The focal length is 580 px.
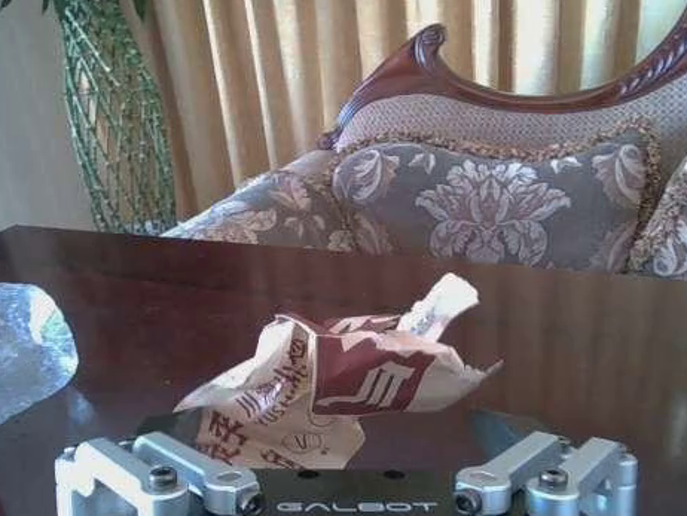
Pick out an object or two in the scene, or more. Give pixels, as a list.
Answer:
- crumpled paper wrapper (338, 385)

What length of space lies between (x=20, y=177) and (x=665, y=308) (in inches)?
104.38

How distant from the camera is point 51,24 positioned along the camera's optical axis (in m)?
2.488

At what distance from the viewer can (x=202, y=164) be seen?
262.1 cm

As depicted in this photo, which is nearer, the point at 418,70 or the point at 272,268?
the point at 272,268

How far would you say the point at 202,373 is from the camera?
1.008 ft

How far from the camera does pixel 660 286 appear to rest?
341mm

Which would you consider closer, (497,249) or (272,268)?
(272,268)

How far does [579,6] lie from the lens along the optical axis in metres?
1.817

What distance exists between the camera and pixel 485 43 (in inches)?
76.91

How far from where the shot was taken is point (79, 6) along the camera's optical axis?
5.585 ft

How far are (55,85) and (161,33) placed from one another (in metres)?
0.543

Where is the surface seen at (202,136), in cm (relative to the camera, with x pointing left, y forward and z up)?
(62.0, 255.9, 53.7)

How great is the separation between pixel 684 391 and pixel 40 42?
9.292 feet

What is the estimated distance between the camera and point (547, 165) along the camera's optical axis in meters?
1.272

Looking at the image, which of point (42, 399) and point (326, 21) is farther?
point (326, 21)

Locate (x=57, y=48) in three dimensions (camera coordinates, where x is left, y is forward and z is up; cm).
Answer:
(125.4, 250.8, 92.0)

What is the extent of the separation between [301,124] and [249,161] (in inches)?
11.67
